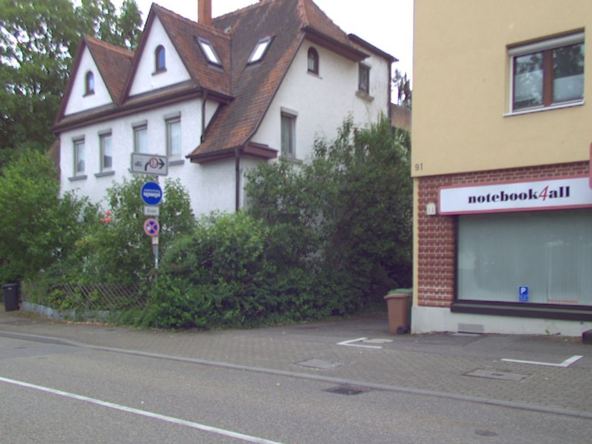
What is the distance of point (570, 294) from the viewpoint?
11.9 metres

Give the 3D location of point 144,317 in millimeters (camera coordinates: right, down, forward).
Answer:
(-3865, 2337, 14964)

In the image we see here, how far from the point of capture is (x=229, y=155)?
16887 mm

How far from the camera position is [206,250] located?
588 inches

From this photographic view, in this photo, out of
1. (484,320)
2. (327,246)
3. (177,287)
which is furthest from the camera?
(327,246)

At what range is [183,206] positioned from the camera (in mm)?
16611

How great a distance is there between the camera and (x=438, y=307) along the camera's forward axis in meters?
13.3

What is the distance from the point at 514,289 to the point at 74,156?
17.0 meters

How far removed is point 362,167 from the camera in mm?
19205

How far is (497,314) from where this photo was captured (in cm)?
1247

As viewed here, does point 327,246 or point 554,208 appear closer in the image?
point 554,208

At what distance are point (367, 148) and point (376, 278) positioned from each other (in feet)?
13.8

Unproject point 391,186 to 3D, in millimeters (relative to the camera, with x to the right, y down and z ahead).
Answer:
(2943, -1062, 18959)

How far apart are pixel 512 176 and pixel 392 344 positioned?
4155mm

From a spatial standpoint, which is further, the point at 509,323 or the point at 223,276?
the point at 223,276

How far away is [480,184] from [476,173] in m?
0.26

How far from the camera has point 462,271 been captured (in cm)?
1327

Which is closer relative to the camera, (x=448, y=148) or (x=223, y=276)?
(x=448, y=148)

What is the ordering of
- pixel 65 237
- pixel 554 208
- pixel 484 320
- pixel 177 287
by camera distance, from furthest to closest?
pixel 65 237, pixel 177 287, pixel 484 320, pixel 554 208

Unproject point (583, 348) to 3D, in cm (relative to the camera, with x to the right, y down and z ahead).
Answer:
(514, 221, 1087)

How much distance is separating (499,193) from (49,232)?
13563 millimetres

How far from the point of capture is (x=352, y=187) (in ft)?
64.9

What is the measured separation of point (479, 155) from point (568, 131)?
1720 millimetres
